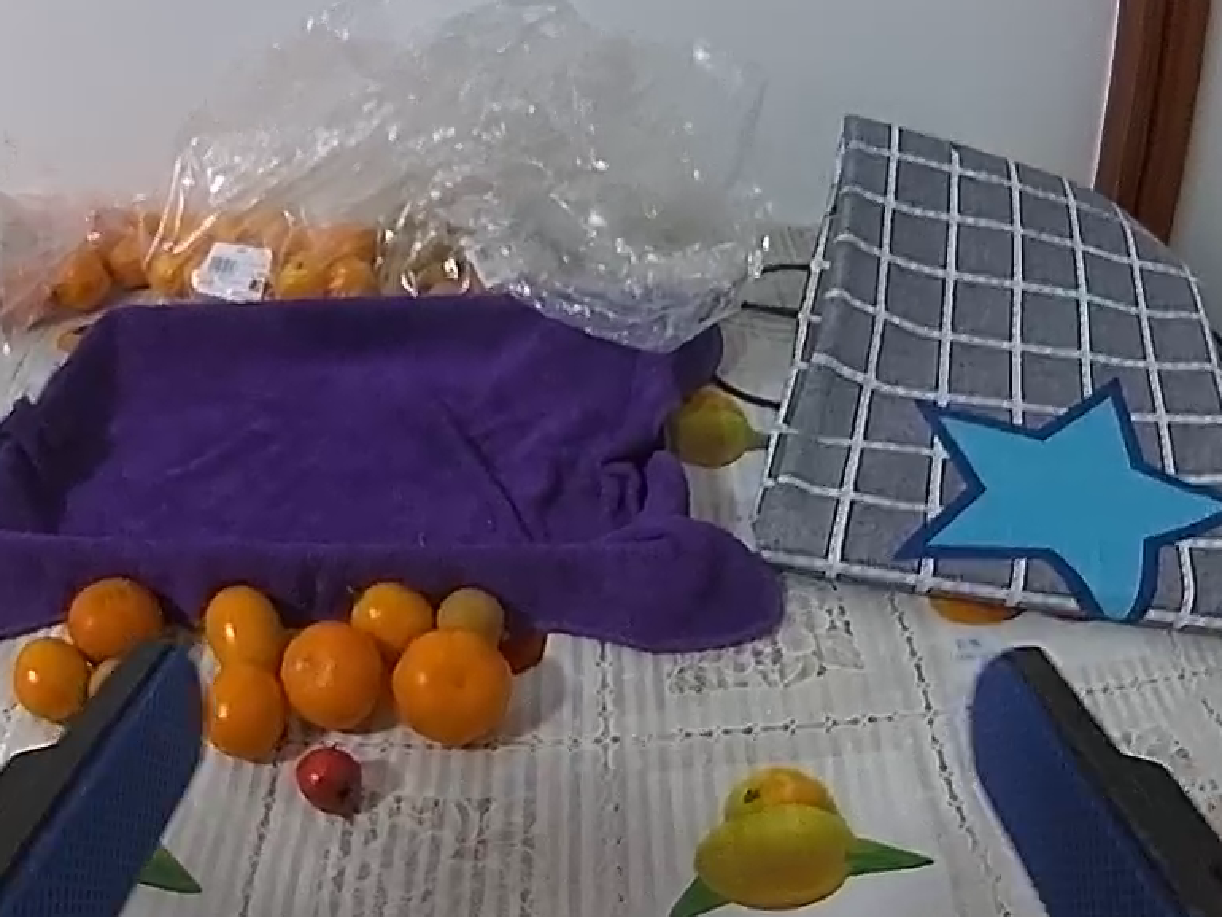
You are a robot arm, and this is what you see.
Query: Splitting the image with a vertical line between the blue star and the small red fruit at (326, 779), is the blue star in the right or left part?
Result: right
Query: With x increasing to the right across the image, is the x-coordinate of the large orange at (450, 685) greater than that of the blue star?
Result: no
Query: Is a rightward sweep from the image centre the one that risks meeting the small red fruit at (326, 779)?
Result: no
